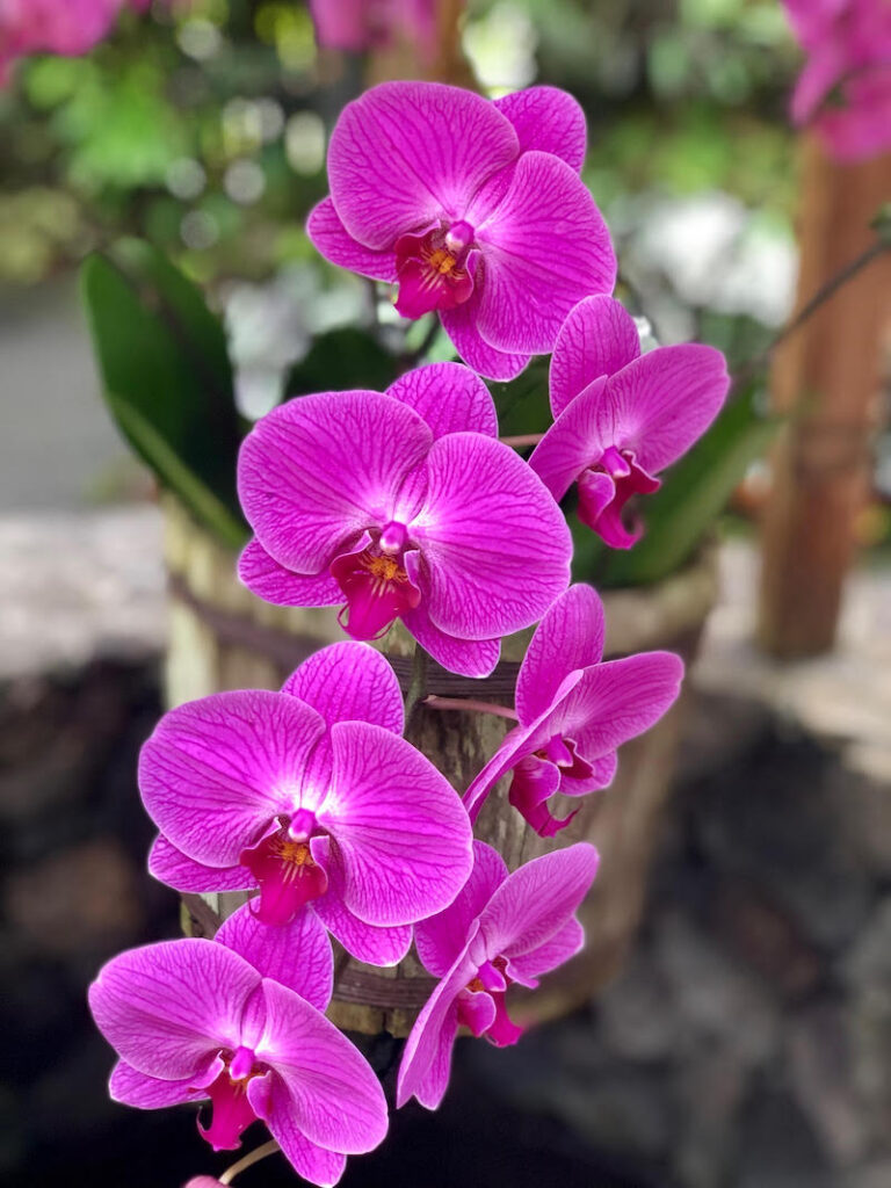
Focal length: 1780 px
> Estimate the physical length of the veined petal at pixel 393,827 from the picture.
1. 5 cm 2. 9 cm 3. 16 cm
1.
> What depth would a depth sensor at the camera report for the pink orchid flower at pixel 308,804?
1. 48 cm 2. 91 cm 3. 173 cm
1.
> How broad is the purple orchid flower at pixel 403,515?
1. 6 cm 2. 9 cm 3. 4 cm
2.
> Set the gripper width for the pink orchid flower at pixel 308,804: how wide is it?
1. 9 cm 2. 16 cm
1.
